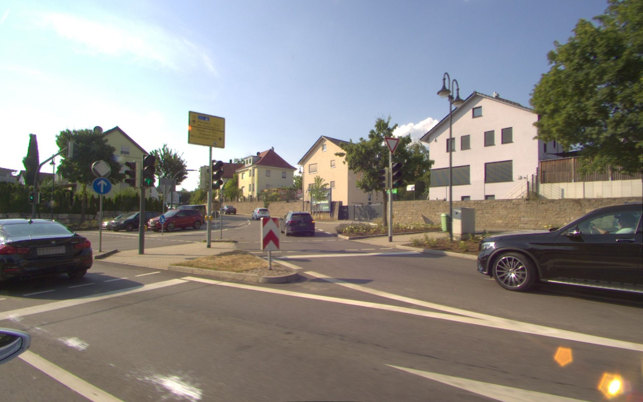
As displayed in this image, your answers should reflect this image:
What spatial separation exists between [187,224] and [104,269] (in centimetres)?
1853

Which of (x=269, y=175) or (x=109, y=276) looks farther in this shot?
(x=269, y=175)

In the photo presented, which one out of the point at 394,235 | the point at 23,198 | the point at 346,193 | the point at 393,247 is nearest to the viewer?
the point at 393,247

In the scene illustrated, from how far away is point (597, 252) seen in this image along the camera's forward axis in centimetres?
528

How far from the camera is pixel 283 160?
224 feet

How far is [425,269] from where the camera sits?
8548 mm

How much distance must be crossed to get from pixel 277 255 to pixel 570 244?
8113mm

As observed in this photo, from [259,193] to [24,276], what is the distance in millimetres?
57086

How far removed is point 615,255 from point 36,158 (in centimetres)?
6798

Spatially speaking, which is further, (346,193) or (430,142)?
(346,193)

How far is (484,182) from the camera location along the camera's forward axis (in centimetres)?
3078

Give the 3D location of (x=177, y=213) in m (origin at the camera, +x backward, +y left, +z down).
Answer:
(-25.81, 11.32, 0.50)

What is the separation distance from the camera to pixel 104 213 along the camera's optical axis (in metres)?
34.7

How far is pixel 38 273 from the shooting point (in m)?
6.34

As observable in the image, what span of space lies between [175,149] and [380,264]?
41.7m

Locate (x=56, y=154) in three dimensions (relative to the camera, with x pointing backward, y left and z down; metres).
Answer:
(-31.08, 25.12, -4.76)

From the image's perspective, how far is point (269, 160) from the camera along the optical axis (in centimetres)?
6599

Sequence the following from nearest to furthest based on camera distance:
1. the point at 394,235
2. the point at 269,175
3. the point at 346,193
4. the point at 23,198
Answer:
the point at 394,235 → the point at 23,198 → the point at 346,193 → the point at 269,175

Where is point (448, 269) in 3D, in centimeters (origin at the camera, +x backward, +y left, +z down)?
(-841, -324, 153)

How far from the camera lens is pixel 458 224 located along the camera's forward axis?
13.9 meters

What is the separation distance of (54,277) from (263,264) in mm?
4818

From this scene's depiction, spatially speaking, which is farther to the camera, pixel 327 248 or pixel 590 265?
pixel 327 248

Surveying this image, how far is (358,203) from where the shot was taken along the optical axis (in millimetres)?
45751
